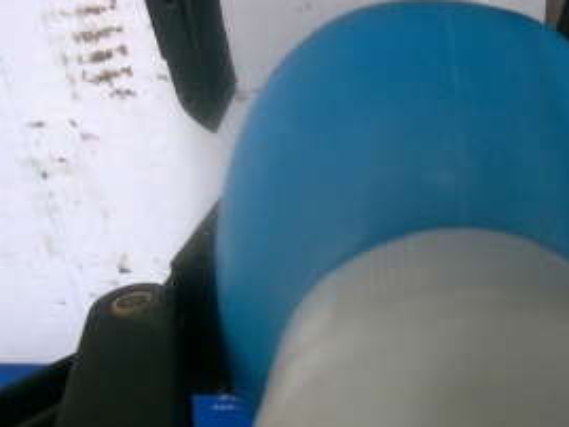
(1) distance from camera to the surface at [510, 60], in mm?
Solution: 77
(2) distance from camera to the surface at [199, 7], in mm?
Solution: 122
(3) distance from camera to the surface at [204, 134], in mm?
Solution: 271
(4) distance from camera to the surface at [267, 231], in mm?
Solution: 85
